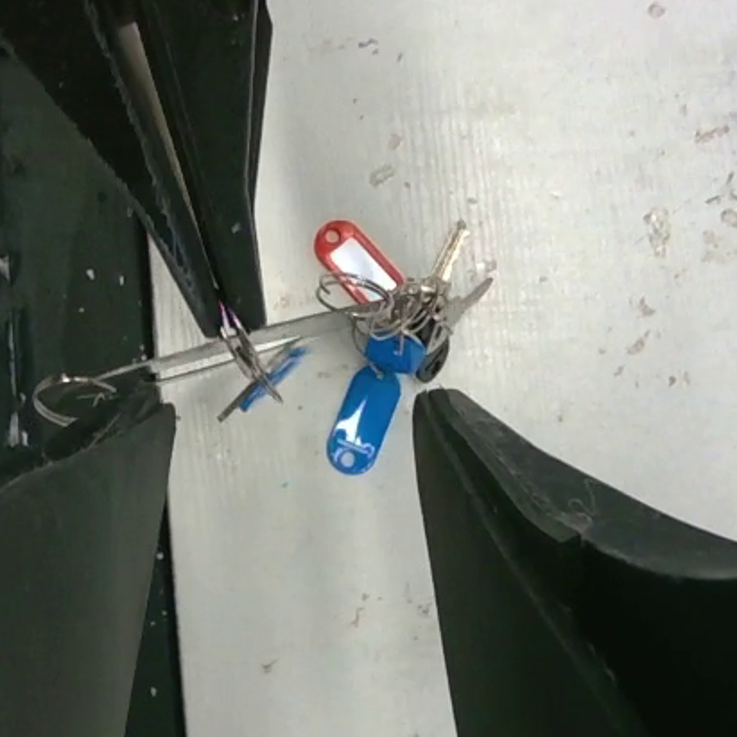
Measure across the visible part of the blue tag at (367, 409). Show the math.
True size ≈ 4.6 cm
Endpoints: (343, 473), (382, 373)
Apparent size = √((382 - 343)² + (473 - 373)²) = 107 px
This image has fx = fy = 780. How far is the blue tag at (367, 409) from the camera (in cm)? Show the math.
Distance = focal length × true size / apparent size = 780 × 4.6 / 107 = 33.5 cm
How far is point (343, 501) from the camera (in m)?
0.338
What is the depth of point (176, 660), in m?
0.337
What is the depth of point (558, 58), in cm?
35.1
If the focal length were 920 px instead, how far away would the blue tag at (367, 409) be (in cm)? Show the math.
Distance = focal length × true size / apparent size = 920 × 4.6 / 107 = 39.6 cm
